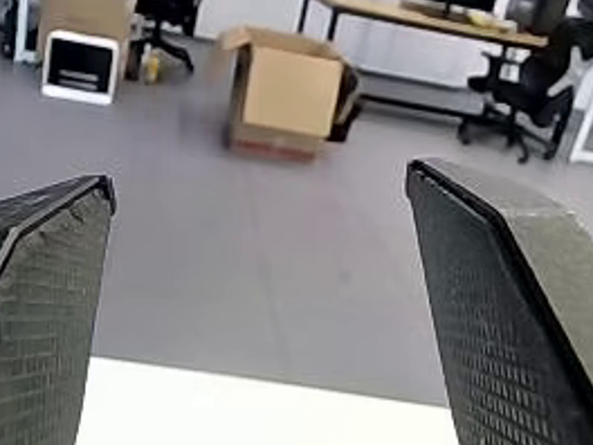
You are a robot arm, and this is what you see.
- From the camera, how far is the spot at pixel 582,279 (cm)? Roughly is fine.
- 7 cm
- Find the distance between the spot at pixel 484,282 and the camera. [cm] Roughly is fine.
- 7 cm
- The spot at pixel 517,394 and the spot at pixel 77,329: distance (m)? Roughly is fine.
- 0.05 m
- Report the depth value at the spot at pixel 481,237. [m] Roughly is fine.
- 0.07 m
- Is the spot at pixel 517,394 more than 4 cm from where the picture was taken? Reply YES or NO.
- YES
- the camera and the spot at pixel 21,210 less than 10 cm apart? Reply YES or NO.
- YES
